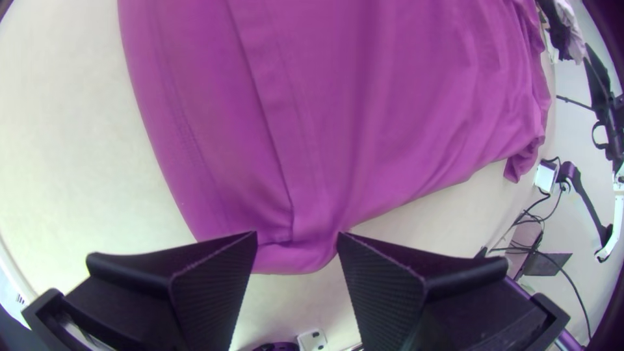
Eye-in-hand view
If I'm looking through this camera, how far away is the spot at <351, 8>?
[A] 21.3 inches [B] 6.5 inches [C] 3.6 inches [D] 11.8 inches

C

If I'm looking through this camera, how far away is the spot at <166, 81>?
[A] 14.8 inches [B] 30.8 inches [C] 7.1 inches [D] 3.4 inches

D

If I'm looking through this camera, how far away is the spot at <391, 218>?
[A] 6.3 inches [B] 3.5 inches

A

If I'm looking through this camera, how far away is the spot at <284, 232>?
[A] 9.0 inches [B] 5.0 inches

B

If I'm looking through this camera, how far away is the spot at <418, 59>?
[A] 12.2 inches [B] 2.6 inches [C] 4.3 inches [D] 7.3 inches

C

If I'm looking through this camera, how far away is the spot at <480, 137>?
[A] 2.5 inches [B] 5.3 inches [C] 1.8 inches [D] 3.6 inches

B

